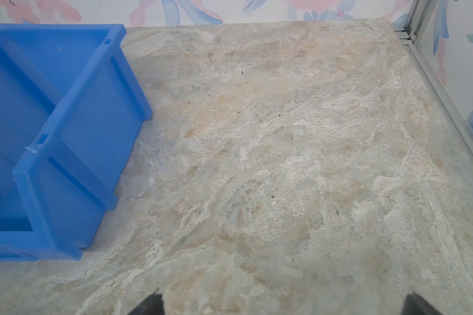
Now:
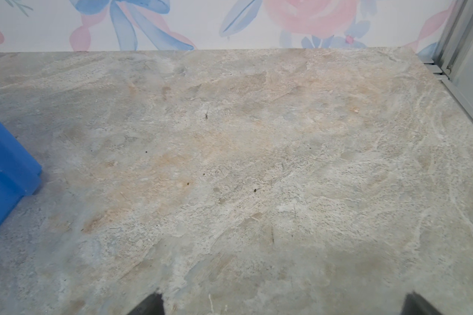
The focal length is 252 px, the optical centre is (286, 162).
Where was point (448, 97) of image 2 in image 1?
[406, 56]
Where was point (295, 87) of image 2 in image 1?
[300, 51]
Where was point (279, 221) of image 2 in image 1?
[295, 130]
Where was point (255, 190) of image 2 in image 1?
[279, 115]
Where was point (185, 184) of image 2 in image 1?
[237, 112]
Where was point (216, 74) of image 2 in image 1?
[243, 43]
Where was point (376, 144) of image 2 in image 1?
[354, 87]
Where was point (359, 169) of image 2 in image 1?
[342, 102]
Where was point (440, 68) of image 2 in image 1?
[408, 34]
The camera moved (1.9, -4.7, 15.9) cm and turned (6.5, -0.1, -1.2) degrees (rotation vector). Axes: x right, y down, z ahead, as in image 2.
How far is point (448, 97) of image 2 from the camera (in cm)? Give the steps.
In image 1: (406, 56)
Lens distortion: small, but non-square pixels can throw off triangulation
Depth ≈ 32.3 cm
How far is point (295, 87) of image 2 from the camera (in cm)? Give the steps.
In image 1: (300, 51)
Lens distortion: small, but non-square pixels can throw off triangulation
Depth ≈ 33.2 cm
